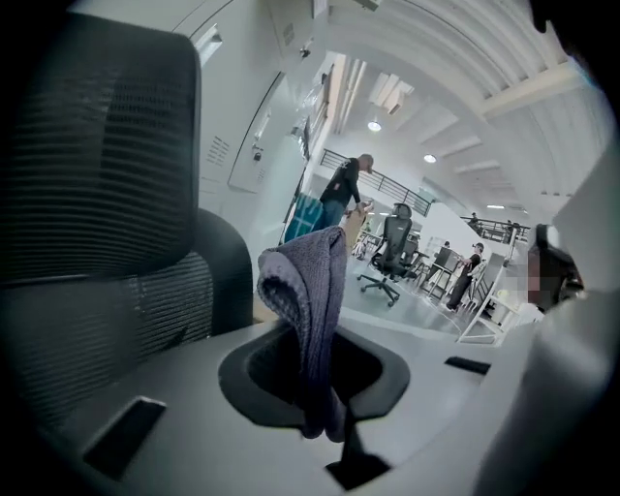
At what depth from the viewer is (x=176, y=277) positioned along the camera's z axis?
0.114 meters

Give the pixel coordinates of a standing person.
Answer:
[344, 190]

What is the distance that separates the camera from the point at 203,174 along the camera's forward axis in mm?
289

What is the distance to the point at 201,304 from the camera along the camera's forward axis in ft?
0.455

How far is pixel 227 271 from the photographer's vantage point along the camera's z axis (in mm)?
157

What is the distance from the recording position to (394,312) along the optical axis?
1.610 m

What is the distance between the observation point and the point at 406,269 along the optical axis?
1650 millimetres

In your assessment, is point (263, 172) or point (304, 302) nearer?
point (304, 302)

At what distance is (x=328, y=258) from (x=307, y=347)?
54mm

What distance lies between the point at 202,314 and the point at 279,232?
3.352ft

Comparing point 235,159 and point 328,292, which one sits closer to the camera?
point 328,292

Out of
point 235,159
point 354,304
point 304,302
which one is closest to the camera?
point 304,302

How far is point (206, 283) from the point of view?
0.145m

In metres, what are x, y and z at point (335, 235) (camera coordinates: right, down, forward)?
(0.017, -0.007, 0.093)

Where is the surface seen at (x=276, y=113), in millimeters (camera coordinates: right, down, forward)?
(-128, -516, 451)

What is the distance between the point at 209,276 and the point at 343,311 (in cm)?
137.3

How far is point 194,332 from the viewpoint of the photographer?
5.08 inches

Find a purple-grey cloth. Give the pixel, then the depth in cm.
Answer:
(305, 292), 8.2 cm

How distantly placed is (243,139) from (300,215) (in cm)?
193.7
